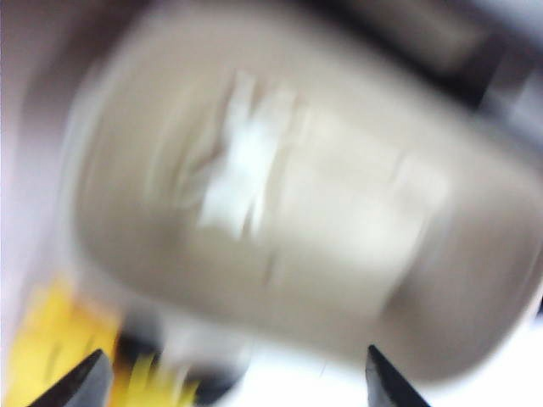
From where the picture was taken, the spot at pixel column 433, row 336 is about 18.0 cm away.
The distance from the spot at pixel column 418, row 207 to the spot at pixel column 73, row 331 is 16.3 cm.
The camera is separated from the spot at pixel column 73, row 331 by 14.5 cm.
